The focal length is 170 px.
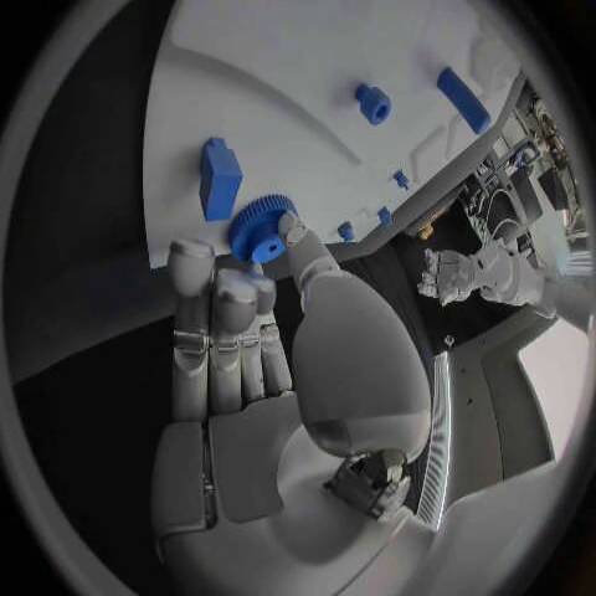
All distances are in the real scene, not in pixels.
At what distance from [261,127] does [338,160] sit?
0.229 feet

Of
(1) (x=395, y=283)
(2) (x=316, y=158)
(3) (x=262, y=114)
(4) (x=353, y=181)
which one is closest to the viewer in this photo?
(3) (x=262, y=114)

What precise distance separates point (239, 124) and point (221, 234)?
75 millimetres

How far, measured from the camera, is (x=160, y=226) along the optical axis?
82 millimetres

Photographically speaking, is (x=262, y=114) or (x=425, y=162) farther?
(x=425, y=162)

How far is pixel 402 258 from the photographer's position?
2463 mm

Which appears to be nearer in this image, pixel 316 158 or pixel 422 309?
pixel 316 158

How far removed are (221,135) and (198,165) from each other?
0.057 ft

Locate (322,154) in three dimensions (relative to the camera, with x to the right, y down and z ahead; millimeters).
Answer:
(21, -80, 100)

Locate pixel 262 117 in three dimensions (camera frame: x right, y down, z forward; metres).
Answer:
(-0.014, -0.069, 0.062)

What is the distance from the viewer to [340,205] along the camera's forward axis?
0.584ft

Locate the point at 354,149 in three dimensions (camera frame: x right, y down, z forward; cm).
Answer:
(4.7, -9.1, 10.4)

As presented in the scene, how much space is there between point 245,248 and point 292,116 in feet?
0.28

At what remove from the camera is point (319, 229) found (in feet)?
0.68

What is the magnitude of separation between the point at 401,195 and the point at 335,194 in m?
0.18

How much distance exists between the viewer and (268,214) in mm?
114

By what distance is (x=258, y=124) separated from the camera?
65 mm

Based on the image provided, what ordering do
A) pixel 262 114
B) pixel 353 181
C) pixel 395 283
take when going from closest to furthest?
1. pixel 262 114
2. pixel 353 181
3. pixel 395 283

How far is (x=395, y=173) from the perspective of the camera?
0.16 metres

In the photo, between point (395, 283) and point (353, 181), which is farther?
point (395, 283)

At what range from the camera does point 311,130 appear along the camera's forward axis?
0.257 feet

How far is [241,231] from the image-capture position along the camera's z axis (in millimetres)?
114
